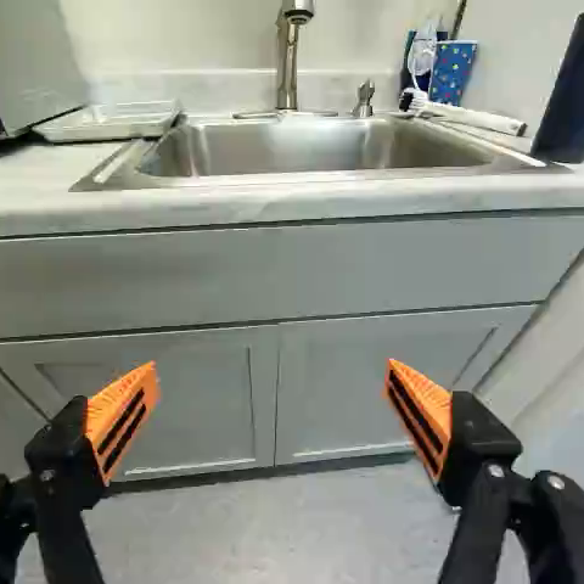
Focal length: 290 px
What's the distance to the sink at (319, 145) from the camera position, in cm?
~71.4cm
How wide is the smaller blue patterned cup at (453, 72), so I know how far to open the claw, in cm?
~8.2cm
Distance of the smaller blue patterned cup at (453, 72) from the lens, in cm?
~62.6cm
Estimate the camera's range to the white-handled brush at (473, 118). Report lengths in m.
~0.594m
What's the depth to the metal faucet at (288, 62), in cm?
~63.5cm
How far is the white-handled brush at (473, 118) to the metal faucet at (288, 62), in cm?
~41.1cm
